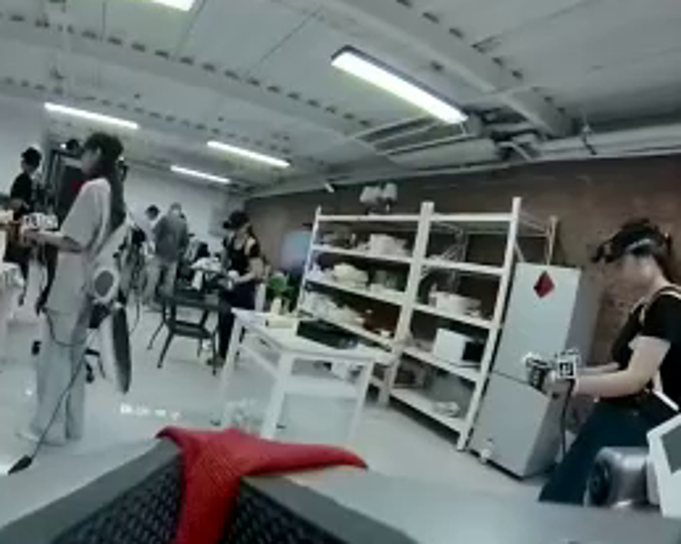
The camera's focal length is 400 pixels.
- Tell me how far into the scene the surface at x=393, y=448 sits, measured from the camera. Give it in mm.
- ~2832 millimeters
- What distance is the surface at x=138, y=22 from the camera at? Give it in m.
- ~2.539 meters
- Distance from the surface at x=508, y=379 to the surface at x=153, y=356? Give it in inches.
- ~113.7 inches
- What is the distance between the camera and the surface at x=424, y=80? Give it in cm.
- ~309.8 centimeters
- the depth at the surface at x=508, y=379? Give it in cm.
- ~298.2 centimeters
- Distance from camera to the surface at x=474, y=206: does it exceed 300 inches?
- no
